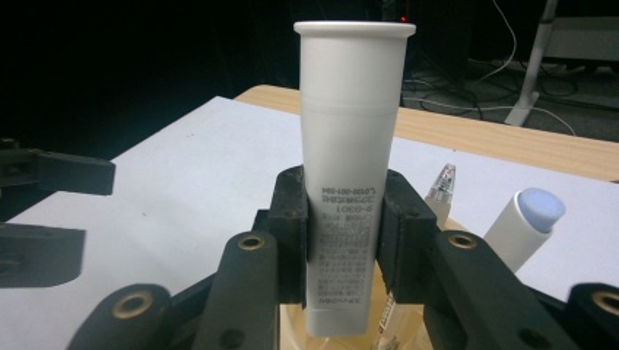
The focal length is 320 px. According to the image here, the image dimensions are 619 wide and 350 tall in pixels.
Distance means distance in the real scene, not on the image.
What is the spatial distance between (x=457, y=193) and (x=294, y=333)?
23.2 cm

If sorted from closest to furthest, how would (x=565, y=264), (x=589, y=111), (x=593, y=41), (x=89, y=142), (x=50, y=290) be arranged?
1. (x=565, y=264)
2. (x=50, y=290)
3. (x=89, y=142)
4. (x=593, y=41)
5. (x=589, y=111)

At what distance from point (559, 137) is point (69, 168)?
1.486 ft

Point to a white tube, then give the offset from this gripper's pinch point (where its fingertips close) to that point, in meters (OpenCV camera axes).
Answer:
[351,146], offset (0.001, -0.015, -0.040)

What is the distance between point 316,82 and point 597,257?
255 millimetres

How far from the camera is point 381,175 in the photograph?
7.9cm

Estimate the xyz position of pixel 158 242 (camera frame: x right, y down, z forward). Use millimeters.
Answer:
(-143, 65, 302)

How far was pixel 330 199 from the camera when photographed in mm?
80

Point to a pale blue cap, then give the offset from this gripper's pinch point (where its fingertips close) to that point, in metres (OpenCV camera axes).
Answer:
[543,206], offset (0.052, 0.000, -0.032)

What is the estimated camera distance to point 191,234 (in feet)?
0.994

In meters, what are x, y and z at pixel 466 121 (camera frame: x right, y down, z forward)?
(0.199, -0.067, 0.395)

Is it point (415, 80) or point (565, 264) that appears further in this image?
point (415, 80)

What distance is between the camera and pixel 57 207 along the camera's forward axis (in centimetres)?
37.7

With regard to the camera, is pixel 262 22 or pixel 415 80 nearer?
pixel 262 22

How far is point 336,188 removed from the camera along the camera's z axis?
0.256ft

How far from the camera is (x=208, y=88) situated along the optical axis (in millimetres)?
1170

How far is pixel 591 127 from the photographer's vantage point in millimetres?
1217

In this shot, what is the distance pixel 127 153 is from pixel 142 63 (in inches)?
23.62

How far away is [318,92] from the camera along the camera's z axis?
6.9 centimetres
